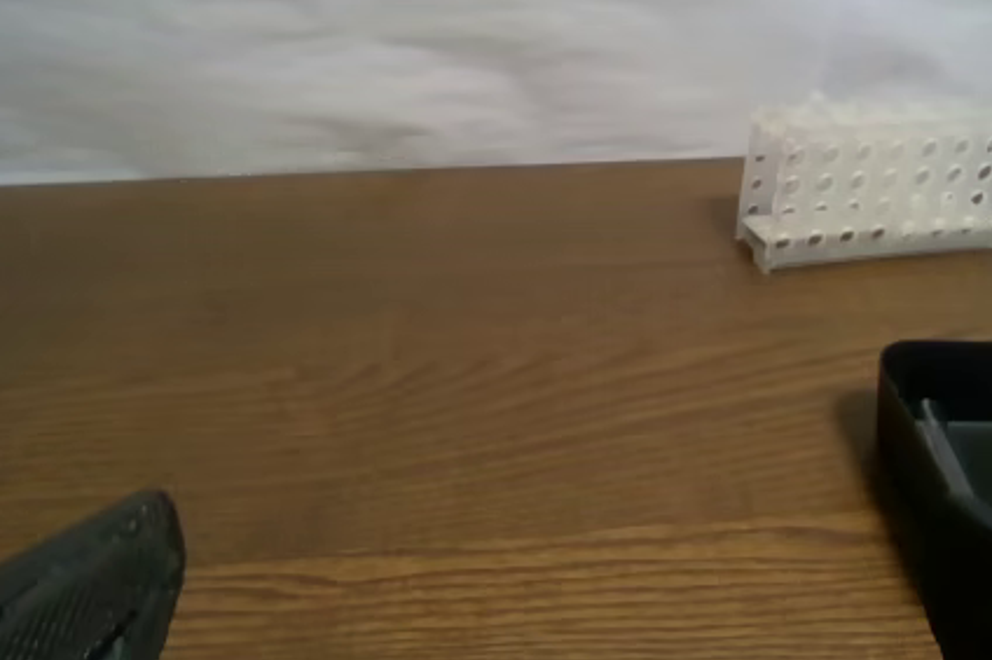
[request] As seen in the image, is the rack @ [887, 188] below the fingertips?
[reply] no
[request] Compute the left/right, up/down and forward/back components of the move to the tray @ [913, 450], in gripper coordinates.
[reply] right: 13.5 cm / down: 12.6 cm / forward: 17.1 cm
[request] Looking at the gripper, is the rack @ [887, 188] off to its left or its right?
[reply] right
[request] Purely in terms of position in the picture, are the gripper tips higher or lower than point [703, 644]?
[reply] higher
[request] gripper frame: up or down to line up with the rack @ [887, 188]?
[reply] down
